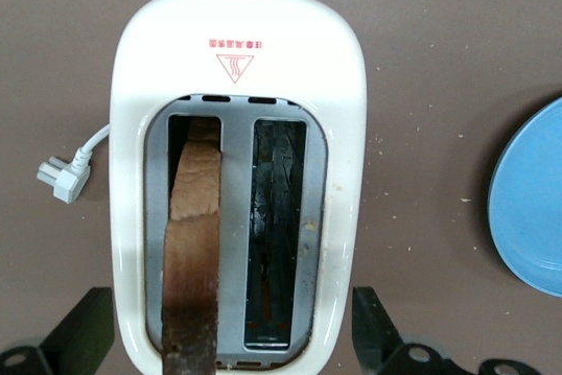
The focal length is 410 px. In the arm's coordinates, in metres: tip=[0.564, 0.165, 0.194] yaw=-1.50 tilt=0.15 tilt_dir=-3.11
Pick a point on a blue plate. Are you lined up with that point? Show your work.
Blue plate: pixel (540, 187)
Spot straight below the gripper: (239, 243)
Offset right in the picture ≈ 0.262 m
Offset up in the picture ≈ -0.031 m, ignoring height (the point only appears above the landing spot because of the viewpoint)
Picture right, in the arm's axes = (cos(yaw), sin(yaw)) = (cos(-1.50), sin(-1.50)) = (0.071, -0.997)
Picture up, in the arm's axes = (-sin(yaw), cos(yaw)) = (0.997, 0.071)
Move = offset right × picture right + offset up × picture up = 0.262 × (0.071, -0.997) + (-0.031) × (0.997, 0.071) = (-0.012, -0.263) m
Goal = tip + move = (0.564, 0.165) + (-0.012, -0.263) = (0.552, -0.098) m
Length of the move = √((-0.012)² + (-0.263)²) = 0.263 m
Lined up (within 0.02 m)? 0.263 ≥ 0.02, so no
